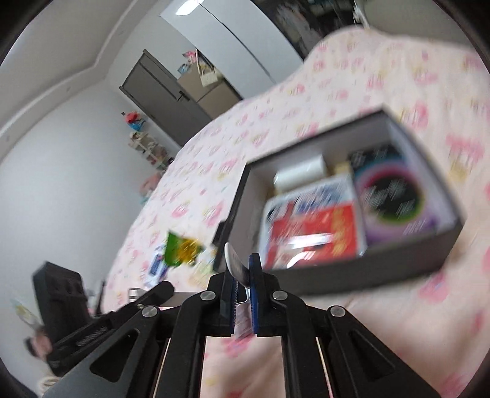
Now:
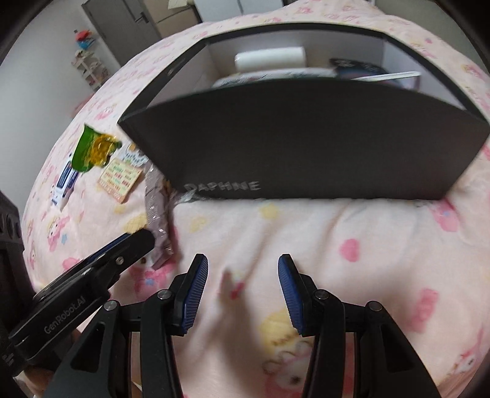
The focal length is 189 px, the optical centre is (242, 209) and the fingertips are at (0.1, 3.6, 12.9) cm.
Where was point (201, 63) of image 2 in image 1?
[251, 186]
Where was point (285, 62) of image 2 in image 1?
[311, 179]
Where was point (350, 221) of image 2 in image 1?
[355, 307]
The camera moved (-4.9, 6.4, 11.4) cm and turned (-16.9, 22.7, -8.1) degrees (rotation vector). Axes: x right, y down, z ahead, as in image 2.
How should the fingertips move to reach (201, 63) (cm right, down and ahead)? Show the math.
In image 1: (251, 186)
Lens distortion: too large to triangulate
Depth ≈ 20.7 cm
Right of the camera ≈ -5.8 cm
Down from the camera ≈ -21.1 cm
From the fingertips = (right, down, depth) - fingertips = (-5.8, -21.1, 20.7) - (0.1, 3.6, 12.9) = (-5.9, -24.7, 7.8) cm
Would the fingertips close on that exact spot? no
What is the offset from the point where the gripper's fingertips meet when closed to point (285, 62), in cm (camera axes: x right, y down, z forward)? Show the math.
In image 1: (311, 179)
Lens distortion: too large to triangulate
Depth ≈ 20.2 cm
Right of the camera ≈ 6.0 cm
Down from the camera ≈ -20.7 cm
From the fingertips = (right, down, depth) - fingertips = (6.0, -20.7, 20.2) - (0.1, 3.6, 12.9) = (5.9, -24.3, 7.3) cm
Would the fingertips close on that exact spot? no
